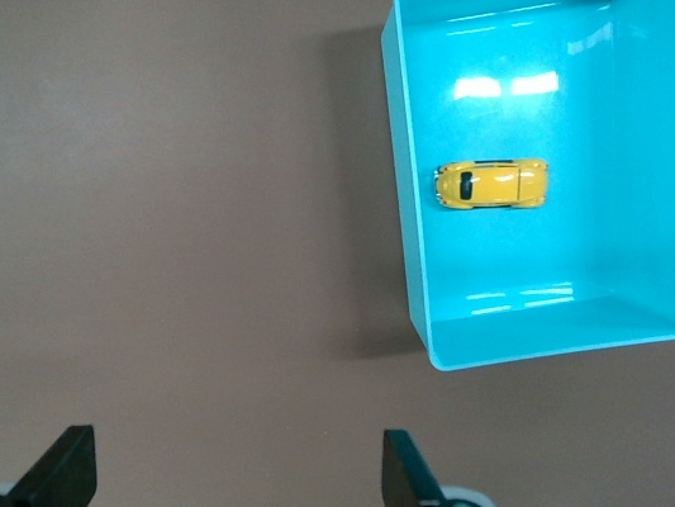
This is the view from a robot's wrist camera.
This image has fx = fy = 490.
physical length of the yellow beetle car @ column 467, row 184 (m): 0.103
